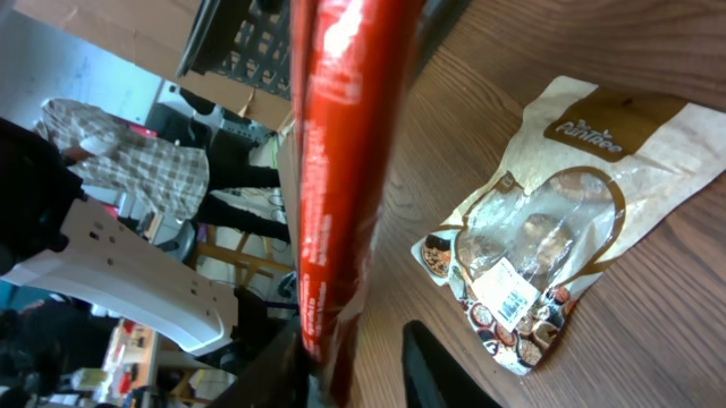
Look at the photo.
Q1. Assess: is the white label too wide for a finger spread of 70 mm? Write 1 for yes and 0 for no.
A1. 0

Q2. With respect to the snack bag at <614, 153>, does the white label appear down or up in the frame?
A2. down

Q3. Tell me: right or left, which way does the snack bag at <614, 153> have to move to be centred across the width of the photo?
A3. left

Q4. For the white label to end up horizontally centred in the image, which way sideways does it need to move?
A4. left

